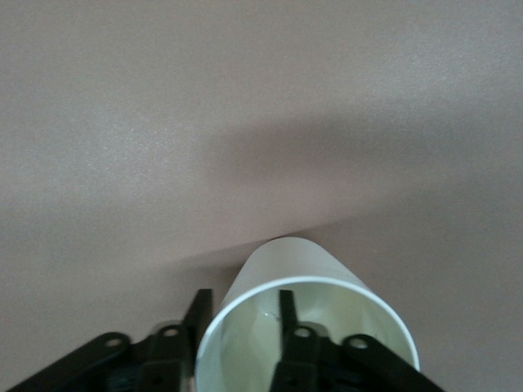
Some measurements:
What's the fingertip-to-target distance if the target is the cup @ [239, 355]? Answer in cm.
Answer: 1.7cm
